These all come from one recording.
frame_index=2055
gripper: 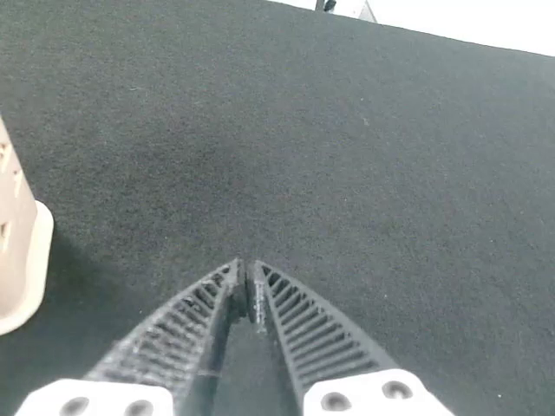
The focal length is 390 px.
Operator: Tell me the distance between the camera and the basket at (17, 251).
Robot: About 7.3 inches
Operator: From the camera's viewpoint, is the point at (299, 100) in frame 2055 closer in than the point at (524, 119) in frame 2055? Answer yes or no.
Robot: Yes
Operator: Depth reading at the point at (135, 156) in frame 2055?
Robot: About 10.3 inches
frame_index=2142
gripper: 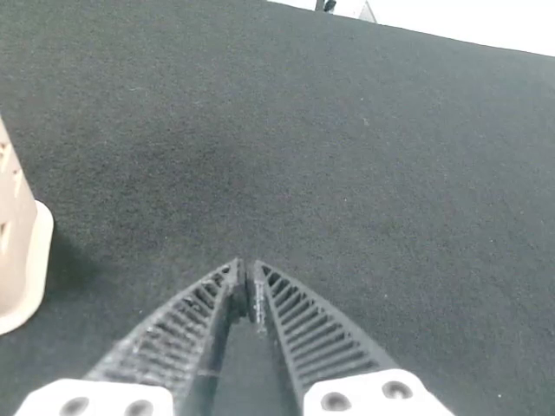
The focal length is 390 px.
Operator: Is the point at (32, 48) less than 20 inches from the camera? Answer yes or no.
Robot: Yes
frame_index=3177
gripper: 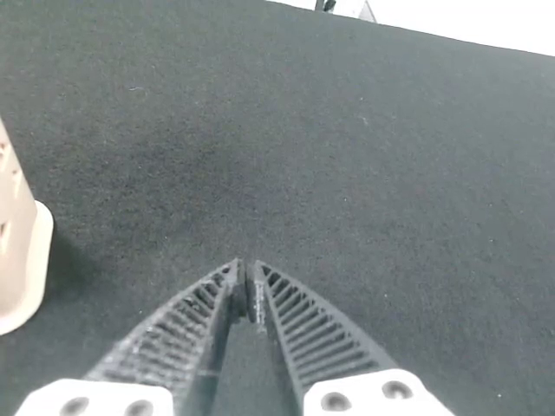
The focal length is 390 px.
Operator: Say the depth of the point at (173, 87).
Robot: About 10.5 inches
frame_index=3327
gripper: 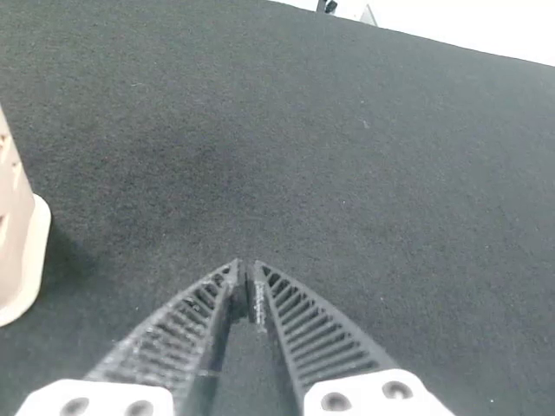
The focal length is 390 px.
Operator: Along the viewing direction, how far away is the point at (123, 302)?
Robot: About 7.0 inches
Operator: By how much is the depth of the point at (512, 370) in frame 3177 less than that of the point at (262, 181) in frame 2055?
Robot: 3.0 inches
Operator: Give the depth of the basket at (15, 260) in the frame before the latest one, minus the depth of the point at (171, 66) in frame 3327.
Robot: -4.6 inches
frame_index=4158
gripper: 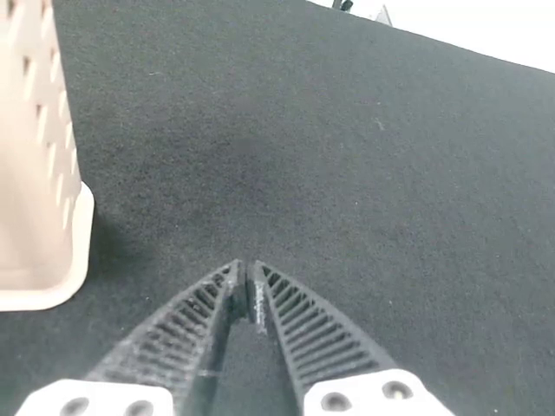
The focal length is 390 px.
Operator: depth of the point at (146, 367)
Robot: About 3.3 inches
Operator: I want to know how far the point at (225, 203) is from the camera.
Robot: About 8.5 inches
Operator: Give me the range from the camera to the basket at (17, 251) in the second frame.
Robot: About 7.3 inches
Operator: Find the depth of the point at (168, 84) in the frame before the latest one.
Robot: About 10.4 inches
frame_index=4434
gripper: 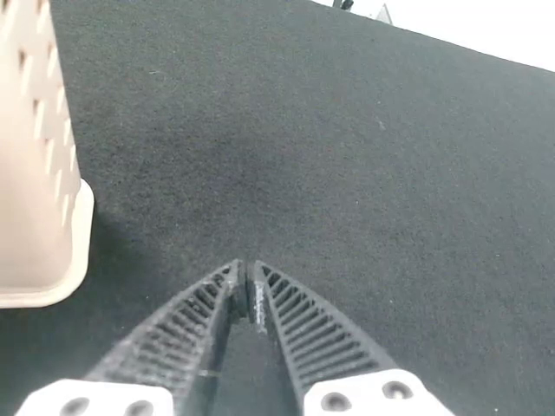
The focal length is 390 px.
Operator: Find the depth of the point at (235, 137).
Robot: About 9.5 inches
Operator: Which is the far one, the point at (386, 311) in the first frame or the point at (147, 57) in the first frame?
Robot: The point at (147, 57) in the first frame
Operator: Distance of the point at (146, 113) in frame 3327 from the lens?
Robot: About 9.6 inches
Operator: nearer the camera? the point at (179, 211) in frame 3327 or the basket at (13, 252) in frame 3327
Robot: The basket at (13, 252) in frame 3327
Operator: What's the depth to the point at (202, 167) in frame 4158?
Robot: About 8.8 inches
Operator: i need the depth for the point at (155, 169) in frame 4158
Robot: About 8.5 inches
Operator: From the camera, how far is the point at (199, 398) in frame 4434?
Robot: About 3.4 inches
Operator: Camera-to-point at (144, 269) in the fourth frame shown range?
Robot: About 7.4 inches
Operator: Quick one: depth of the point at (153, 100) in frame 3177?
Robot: About 10.1 inches
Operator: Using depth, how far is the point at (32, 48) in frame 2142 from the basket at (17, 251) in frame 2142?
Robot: About 7.5 inches
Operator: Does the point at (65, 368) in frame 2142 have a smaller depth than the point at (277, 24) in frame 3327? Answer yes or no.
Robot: Yes
